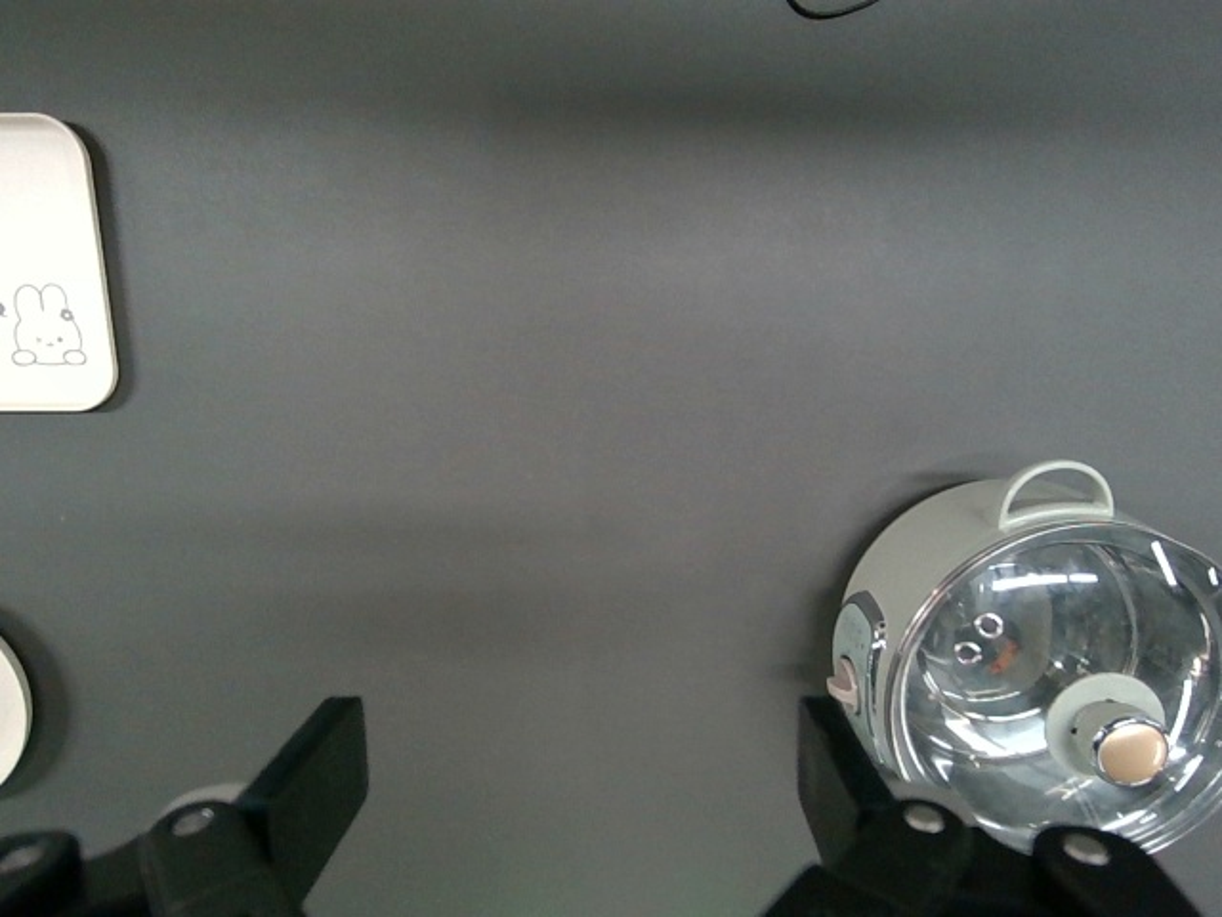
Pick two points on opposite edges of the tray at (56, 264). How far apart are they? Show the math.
Real span ≈ 22.0 cm
Edges: (60, 121), (60, 411)
Apparent span = 411 - 121 = 290 px
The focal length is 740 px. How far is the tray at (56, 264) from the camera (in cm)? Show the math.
Distance from the camera = focal length * real span / apparent span = 740 * 22.0 / 290 = 56.1 cm
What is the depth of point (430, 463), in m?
0.59
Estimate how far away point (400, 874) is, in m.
0.66
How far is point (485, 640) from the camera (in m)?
0.62
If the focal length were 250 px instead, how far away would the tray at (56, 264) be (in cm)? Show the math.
Distance from the camera = focal length * real span / apparent span = 250 * 22.0 / 290 = 19.0 cm
